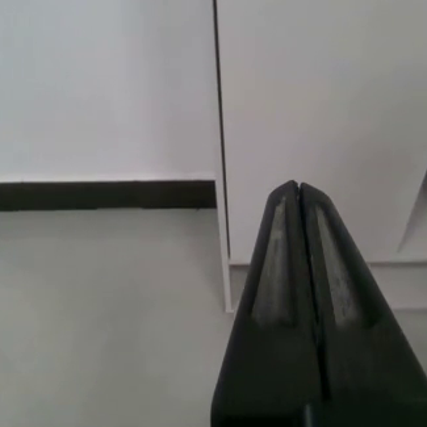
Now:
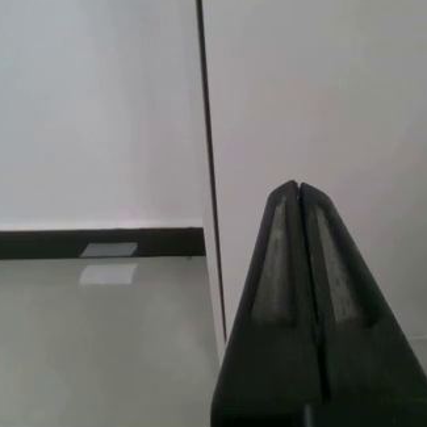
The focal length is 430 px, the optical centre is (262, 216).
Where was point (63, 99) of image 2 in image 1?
[92, 58]
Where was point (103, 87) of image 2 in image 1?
[126, 47]
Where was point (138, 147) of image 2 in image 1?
[154, 104]
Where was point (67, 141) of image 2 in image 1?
[93, 97]
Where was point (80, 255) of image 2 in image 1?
[98, 206]
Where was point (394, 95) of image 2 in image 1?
[359, 24]
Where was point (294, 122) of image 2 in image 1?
[285, 45]
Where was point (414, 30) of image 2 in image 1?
out of view
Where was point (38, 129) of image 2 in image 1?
[69, 86]
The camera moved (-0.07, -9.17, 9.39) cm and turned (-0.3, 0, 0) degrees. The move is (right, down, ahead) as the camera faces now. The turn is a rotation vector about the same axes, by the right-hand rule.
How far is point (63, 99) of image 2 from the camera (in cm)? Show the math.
Match in image 1: (92, 58)
Lens distortion: small
Without the rotation = (92, 58) rotated by (0.3, 0, 0) degrees = (92, 55)
Parallax in y = 55 - 99 = -44 px
Pixels from centre = 55 - 216 = -161 px
Depth = (focal length * move down - pixels from centre * move ahead) / parallax = (430 * (-9.17) - (-161) * 9.39) / (-44) = (-3943.1 - (-1511.79)) / (-44) = -2431.31 / (-44) = 55.3 cm
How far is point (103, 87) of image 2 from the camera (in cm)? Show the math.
Match in image 1: (126, 47)
Lens distortion: small
Without the rotation = (126, 47) rotated by (0.3, 0, 0) degrees = (126, 44)
Parallax in y = 44 - 87 = -43 px
Pixels from centre = 44 - 216 = -172 px
Depth = (focal length * move down - pixels from centre * move ahead) / parallax = (430 * (-9.17) - (-172) * 9.39) / (-43) = (-3943.1 - (-1615.08)) / (-43) = -2328.02 / (-43) = 54.1 cm
